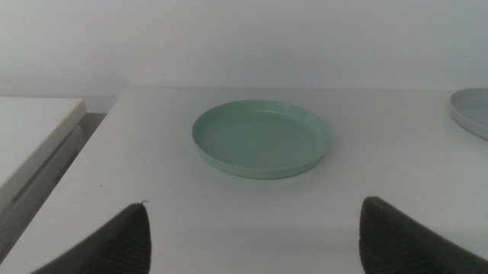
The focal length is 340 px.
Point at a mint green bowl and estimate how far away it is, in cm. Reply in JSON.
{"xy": [263, 139], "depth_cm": 47.8}
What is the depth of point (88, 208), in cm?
36.1
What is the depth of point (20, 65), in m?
0.607
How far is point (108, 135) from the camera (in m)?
0.487
